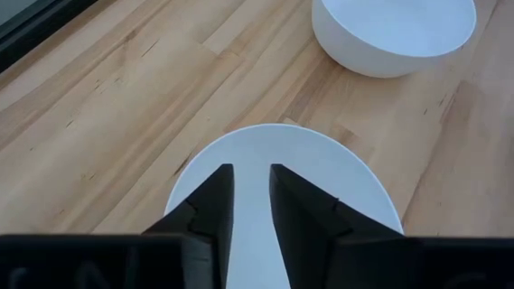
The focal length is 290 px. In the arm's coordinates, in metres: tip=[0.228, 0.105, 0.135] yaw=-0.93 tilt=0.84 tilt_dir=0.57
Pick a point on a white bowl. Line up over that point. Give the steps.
White bowl: pixel (394, 10)
Going straight down, the gripper lands at: (227, 236)
Offset right in the image ≈ 0.197 m
Offset up in the image ≈ 0.250 m
Image right, in the arm's axes = (cos(yaw), sin(yaw)) = (cos(-0.93), sin(-0.93)) = (0.598, -0.802)
Image up, in the arm's axes = (-sin(yaw), cos(yaw)) = (0.802, 0.598)
Move = offset right * image right + offset up * image up = 0.197 * (0.598, -0.802) + 0.250 * (0.802, 0.598) = (0.318, -0.008) m
New position = tip + move = (0.228, 0.105) + (0.318, -0.008) = (0.546, 0.097) m
Distance to move = sqrt(0.318^2 + (-0.008)^2) = 0.318 m
Lined up already (within 0.02 m)? 0.318 >= 0.02, so no
